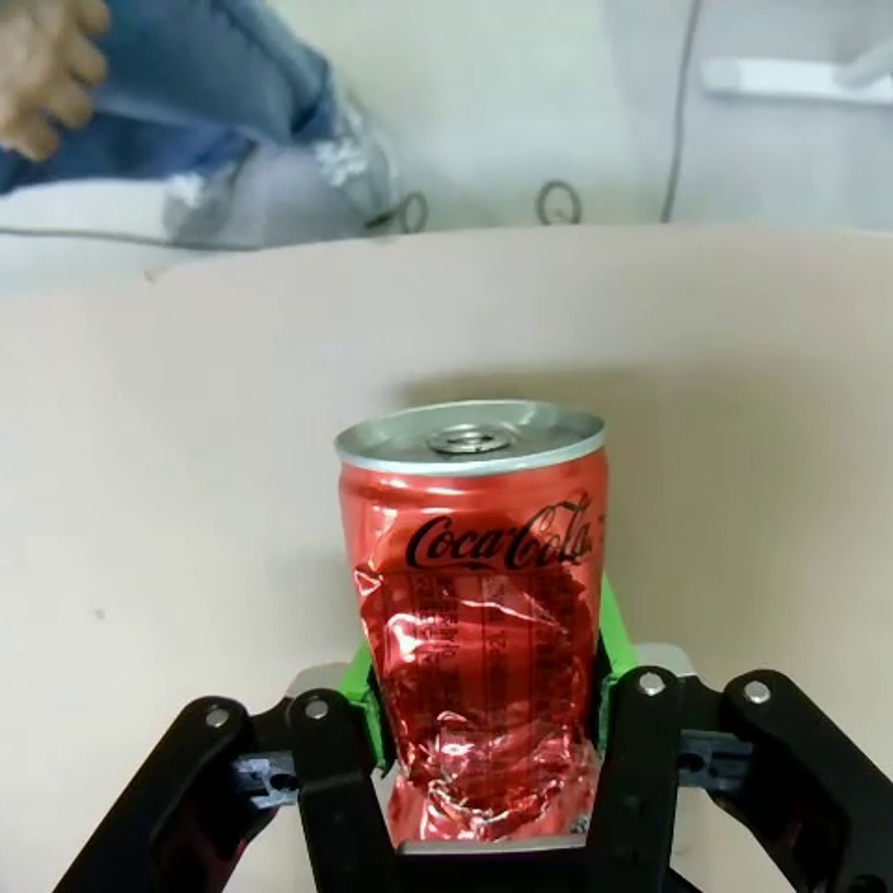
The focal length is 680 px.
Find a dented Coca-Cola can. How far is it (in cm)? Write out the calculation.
Location: (469, 616)
Edge pixels: (363, 628), (599, 613)
Span in pixels = sqrt((599 - 363)^2 + (628 - 613)^2) = 236 px
Real span ≈ 4.2 cm
Depth = focal length * real span / span in pixels = 680 * 4.2 / 236 = 12.1 cm
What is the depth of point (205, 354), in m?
0.151
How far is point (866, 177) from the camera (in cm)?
87.7
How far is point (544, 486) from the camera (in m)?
0.107
